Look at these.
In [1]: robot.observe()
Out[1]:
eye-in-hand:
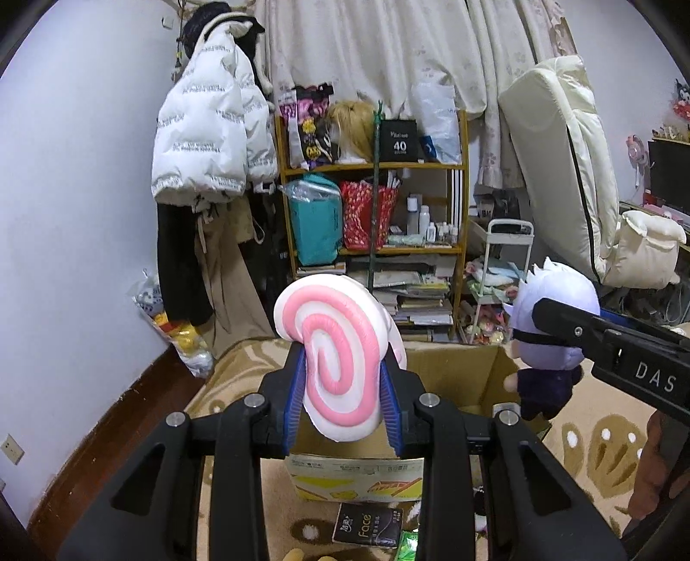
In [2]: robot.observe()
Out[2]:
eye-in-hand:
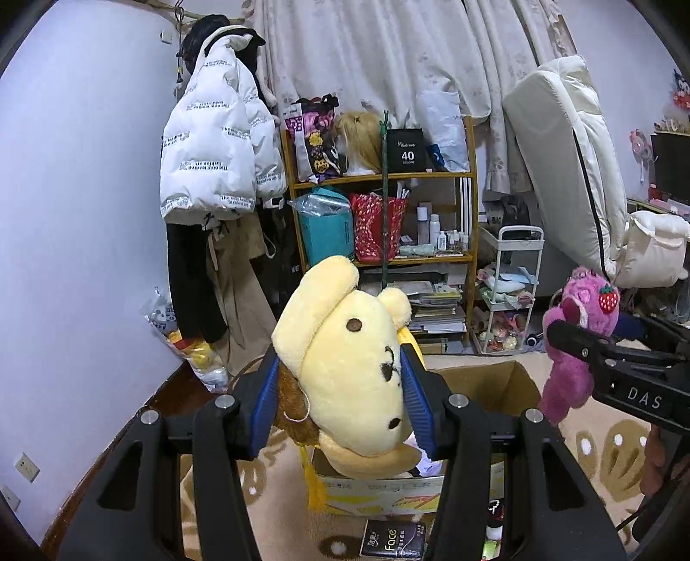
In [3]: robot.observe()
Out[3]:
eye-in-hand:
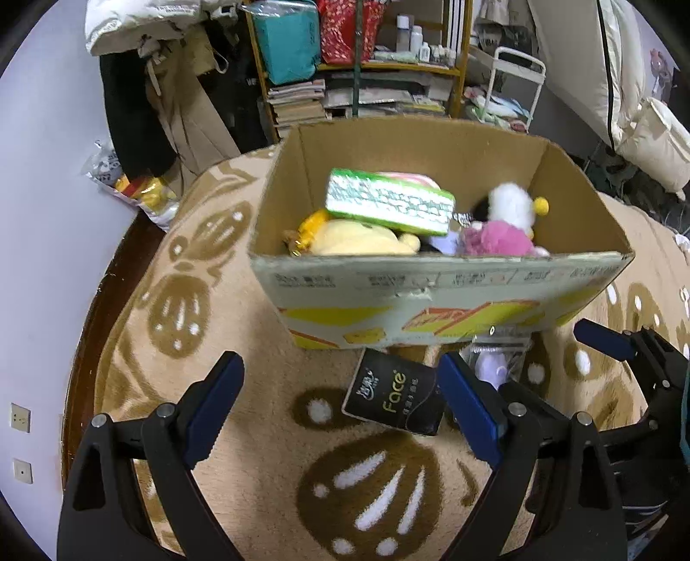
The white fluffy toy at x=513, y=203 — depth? 20.0 cm
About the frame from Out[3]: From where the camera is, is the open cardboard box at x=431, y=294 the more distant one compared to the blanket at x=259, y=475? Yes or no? no
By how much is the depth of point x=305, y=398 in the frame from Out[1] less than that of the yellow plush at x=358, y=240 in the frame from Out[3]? 3.2 cm
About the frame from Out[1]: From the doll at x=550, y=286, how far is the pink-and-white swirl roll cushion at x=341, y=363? 13.3 cm
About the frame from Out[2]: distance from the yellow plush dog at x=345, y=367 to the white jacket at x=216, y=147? 72.4 cm
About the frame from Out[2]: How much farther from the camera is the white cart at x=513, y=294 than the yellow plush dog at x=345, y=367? 74.2 cm
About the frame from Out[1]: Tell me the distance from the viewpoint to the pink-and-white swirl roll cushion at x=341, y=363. 10.6 cm
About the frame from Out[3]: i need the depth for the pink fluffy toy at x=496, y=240 12.6 cm
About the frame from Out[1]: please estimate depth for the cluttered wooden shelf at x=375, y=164 85.5 cm
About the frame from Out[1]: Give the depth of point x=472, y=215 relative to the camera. 103.8 cm
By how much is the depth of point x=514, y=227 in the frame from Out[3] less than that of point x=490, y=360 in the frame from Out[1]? 16.5 cm
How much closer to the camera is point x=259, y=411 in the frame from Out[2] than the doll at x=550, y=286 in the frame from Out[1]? 5.4 cm
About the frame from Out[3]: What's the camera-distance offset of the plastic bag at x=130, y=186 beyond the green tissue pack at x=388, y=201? 49.9 cm
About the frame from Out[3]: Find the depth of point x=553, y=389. 16.5 cm
